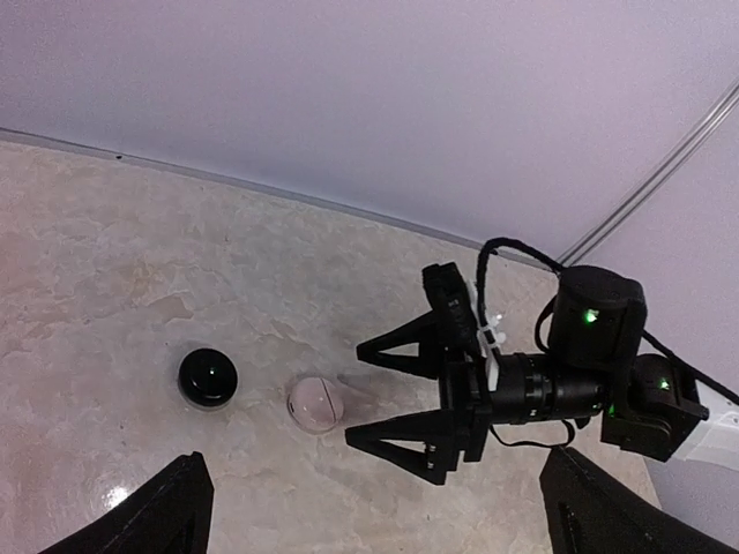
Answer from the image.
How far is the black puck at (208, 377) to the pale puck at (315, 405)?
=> Roughly 9.5 cm.
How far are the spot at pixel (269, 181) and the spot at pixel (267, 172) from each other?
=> Roughly 1.6 cm.
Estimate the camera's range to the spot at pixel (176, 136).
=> Roughly 44.5 cm.
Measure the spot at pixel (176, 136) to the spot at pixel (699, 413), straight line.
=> Roughly 60.1 cm.
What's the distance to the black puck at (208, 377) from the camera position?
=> Roughly 29.9 cm.
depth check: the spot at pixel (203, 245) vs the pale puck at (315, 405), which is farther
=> The spot at pixel (203, 245).
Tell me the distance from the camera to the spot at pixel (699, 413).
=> Roughly 22.3 cm.
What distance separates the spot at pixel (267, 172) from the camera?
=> Roughly 53.0 cm.
